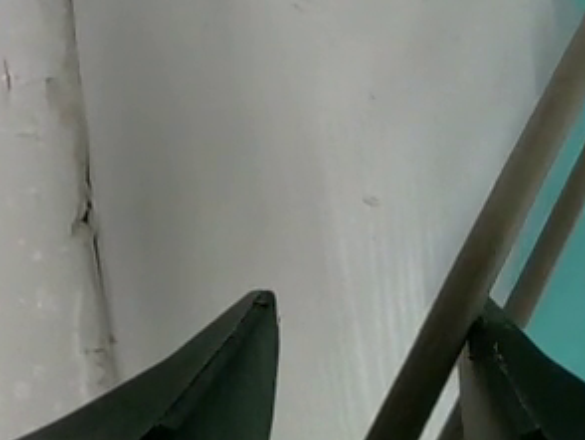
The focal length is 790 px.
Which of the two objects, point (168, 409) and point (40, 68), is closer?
point (168, 409)

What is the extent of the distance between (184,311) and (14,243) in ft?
0.250

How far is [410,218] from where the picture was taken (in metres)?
0.318

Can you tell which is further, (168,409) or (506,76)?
(506,76)

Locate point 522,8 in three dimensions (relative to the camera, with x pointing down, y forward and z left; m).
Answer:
(-0.086, 0.310, -0.094)

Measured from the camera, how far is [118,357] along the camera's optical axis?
33.9 cm

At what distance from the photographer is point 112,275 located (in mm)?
339

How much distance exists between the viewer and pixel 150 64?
13.24 inches

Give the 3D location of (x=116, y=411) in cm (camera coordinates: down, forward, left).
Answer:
(2.2, 9.4, 2.0)

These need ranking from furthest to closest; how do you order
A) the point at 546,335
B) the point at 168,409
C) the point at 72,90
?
the point at 72,90, the point at 546,335, the point at 168,409

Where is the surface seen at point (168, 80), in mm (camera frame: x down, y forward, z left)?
(-58, 335, 51)

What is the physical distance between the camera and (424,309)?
1.042ft

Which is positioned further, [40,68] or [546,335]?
[40,68]

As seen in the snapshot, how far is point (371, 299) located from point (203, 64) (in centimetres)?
11.9

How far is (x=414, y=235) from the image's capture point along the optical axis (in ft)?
1.043

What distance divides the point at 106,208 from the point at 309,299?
93mm

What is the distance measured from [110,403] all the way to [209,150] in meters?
0.241

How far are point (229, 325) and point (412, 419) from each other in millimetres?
33

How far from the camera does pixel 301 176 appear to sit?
1.069 feet

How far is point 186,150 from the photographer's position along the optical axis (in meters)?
0.334

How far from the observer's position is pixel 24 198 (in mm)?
343

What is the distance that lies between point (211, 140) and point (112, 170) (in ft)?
0.143

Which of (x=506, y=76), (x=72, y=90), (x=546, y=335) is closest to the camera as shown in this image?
(x=546, y=335)
